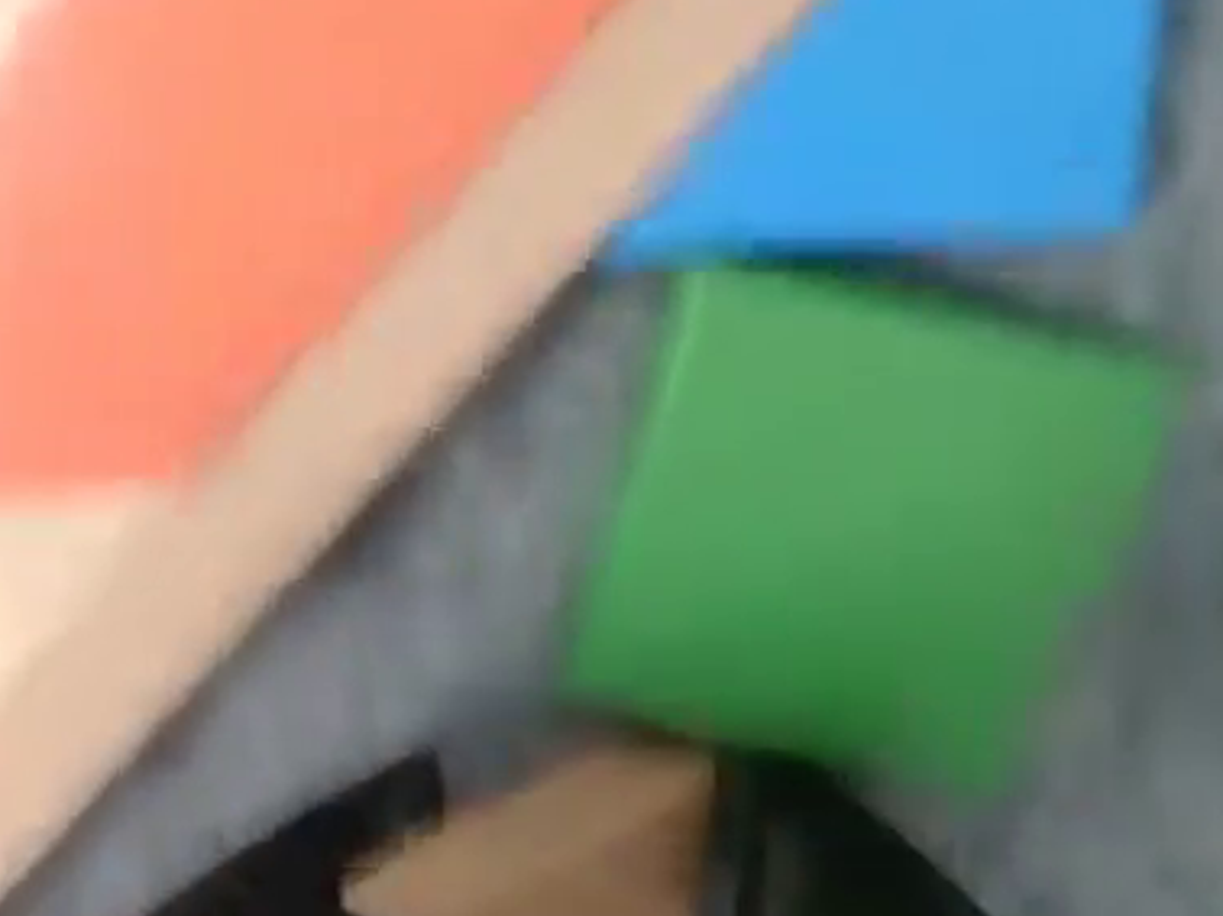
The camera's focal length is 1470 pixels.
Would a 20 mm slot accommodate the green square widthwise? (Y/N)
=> N.
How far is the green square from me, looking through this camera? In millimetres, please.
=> 105 mm from the camera.
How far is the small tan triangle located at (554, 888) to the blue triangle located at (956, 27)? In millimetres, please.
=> That's roughly 67 mm.
